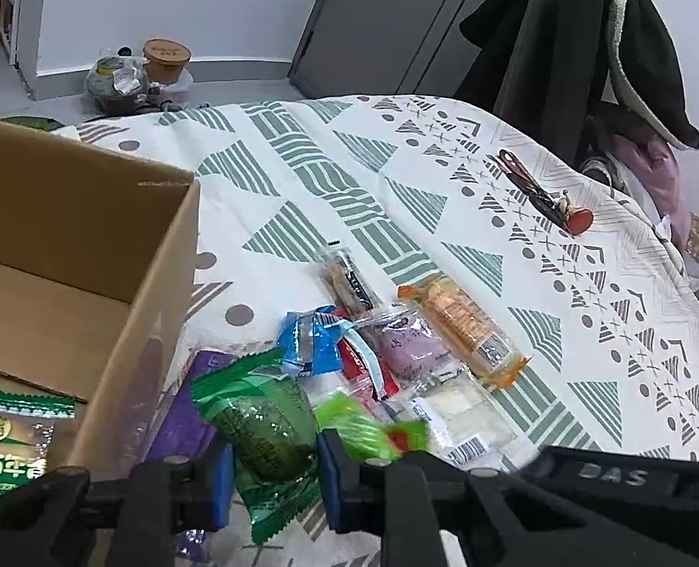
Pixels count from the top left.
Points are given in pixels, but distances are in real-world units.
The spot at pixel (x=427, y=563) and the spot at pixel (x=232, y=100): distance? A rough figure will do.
61 in or so.
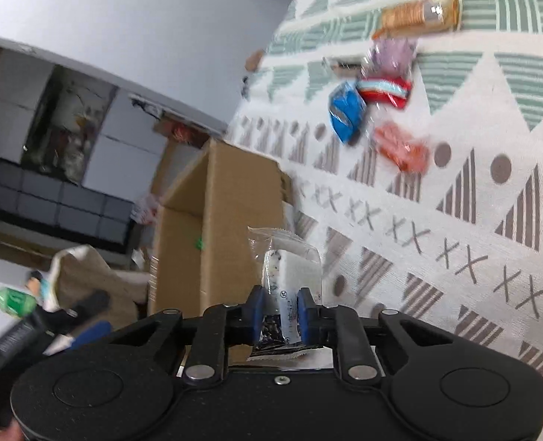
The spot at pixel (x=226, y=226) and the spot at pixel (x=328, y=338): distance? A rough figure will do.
6 in or so.
